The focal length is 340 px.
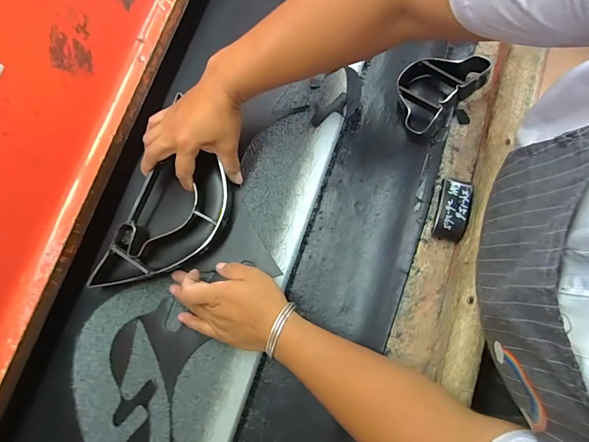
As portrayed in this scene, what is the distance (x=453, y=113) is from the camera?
47.6 centimetres

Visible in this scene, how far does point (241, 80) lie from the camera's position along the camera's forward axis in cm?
36.9

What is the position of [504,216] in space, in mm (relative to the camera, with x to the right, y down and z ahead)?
(171, -4, 278)

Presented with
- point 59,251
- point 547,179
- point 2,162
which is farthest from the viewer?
point 59,251

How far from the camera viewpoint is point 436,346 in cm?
40.4

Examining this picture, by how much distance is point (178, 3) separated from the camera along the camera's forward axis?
470 mm

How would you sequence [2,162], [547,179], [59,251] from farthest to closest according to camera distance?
[59,251] > [2,162] > [547,179]

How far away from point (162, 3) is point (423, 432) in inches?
22.88

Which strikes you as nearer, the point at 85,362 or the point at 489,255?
the point at 489,255

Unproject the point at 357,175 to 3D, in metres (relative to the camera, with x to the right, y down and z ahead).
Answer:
(0.091, -0.065, 0.493)

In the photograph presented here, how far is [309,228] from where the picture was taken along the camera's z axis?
0.479 m

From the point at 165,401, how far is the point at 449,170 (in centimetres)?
46.3

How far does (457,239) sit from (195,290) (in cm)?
32.1

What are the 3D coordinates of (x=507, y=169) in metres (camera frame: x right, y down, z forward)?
(0.179, -0.044, 0.288)

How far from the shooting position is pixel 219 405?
15.98 inches

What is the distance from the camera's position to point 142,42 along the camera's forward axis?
450mm

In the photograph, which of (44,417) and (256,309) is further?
(44,417)

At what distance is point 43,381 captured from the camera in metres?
0.461

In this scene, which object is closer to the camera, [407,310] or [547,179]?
[547,179]

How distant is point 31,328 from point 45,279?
56mm

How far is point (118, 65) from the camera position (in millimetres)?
427

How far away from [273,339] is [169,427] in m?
0.175

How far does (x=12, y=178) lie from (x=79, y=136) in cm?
9.0
